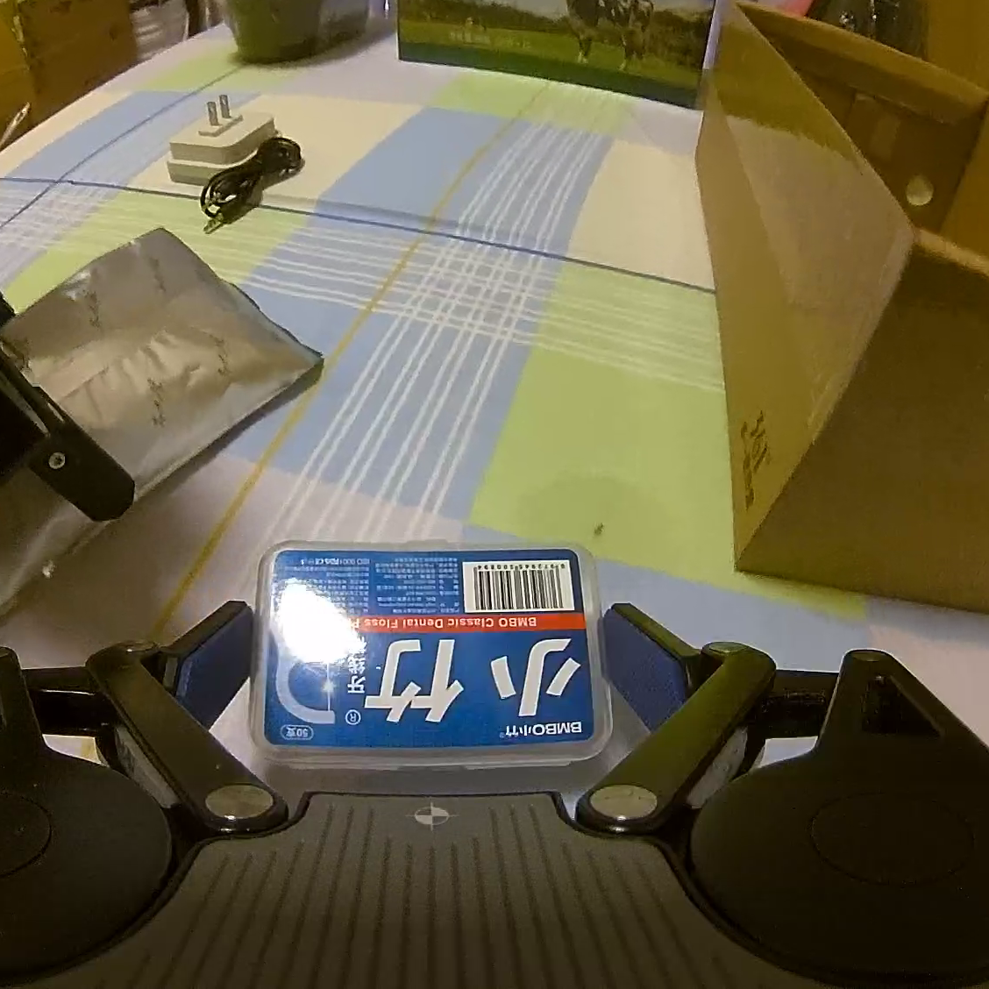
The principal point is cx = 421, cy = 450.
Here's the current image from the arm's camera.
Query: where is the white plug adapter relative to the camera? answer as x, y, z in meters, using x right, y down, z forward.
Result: (-0.128, -0.186, 0.353)
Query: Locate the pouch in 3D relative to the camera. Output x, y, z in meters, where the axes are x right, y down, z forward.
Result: (-0.093, -0.033, 0.205)
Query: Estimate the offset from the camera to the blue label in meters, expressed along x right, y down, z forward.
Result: (0.000, 0.041, 0.129)
